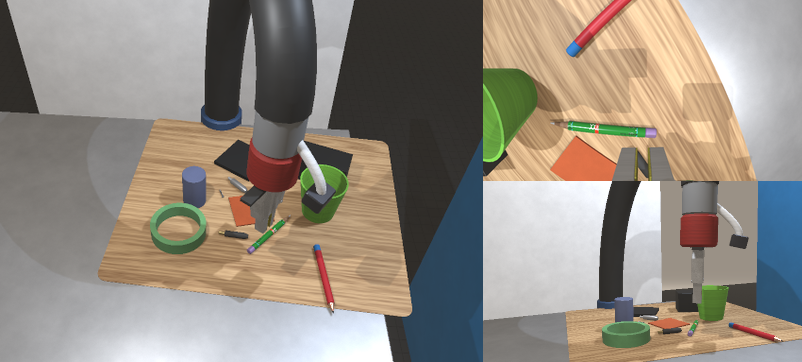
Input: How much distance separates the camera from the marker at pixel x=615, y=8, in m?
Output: About 0.150 m
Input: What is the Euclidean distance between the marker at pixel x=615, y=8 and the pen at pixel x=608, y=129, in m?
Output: About 0.115 m
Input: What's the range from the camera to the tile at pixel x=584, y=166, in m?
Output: About 0.200 m
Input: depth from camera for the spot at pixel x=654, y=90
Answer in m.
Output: About 0.181 m
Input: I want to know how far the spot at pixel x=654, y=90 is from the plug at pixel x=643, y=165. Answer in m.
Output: About 0.083 m
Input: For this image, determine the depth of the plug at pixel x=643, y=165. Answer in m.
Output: About 0.192 m
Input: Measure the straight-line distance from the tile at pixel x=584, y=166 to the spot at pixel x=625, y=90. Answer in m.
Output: About 0.106 m
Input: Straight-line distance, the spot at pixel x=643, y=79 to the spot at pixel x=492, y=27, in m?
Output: About 0.188 m
